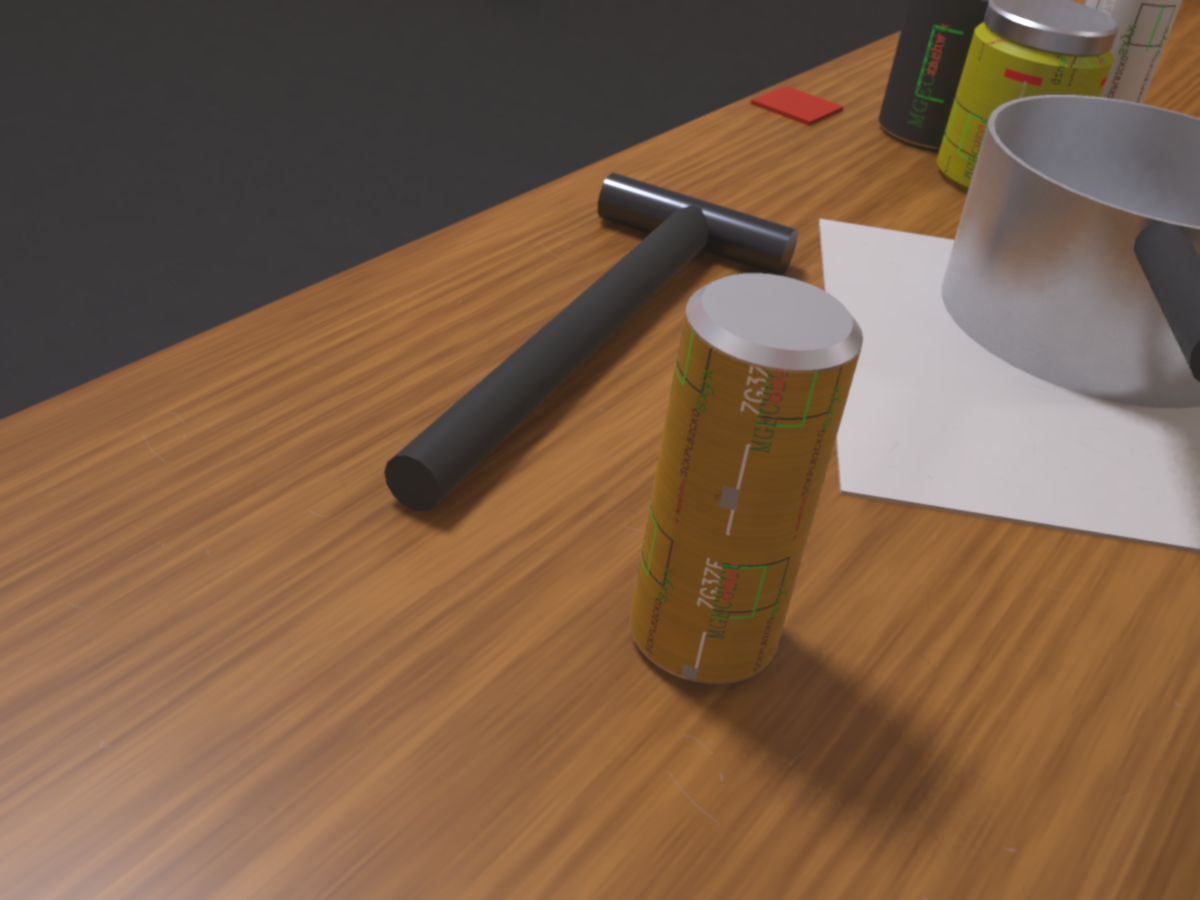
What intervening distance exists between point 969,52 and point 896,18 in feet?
11.293

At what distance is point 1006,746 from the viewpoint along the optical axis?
419 millimetres

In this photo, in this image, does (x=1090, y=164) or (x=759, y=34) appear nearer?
(x=1090, y=164)

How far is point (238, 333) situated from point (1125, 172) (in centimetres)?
49.6

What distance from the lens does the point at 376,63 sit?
307.8 cm

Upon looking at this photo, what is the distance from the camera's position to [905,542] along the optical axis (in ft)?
1.651

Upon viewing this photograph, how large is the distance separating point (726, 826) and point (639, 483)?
0.170 metres

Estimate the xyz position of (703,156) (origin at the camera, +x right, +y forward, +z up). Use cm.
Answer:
(6.7, 80.8, 19.0)

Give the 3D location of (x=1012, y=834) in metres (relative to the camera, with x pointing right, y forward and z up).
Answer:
(0.129, 0.389, -0.120)

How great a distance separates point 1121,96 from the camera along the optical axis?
86.7 centimetres

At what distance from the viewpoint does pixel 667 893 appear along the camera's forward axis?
35.7 centimetres

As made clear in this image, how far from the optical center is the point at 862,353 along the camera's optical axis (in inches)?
24.40

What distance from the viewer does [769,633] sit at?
16.40 inches

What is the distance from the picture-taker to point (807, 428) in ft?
1.189

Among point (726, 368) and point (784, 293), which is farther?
point (784, 293)

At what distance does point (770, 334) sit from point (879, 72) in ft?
2.345

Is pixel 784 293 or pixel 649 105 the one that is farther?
pixel 649 105
